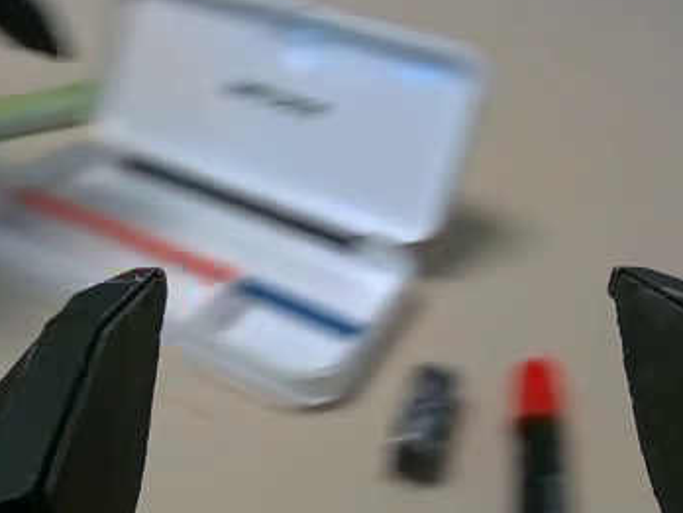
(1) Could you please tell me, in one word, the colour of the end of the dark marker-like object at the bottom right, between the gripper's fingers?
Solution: Red
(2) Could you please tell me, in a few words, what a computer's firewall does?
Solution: Filters network traffic
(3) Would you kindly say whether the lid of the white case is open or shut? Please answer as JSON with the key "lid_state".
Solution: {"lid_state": "open"}
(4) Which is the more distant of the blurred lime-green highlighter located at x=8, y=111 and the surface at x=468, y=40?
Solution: surface at x=468, y=40
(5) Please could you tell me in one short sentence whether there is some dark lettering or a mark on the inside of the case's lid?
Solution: Yes, there is a blurry dark mark on the inside of the lid.
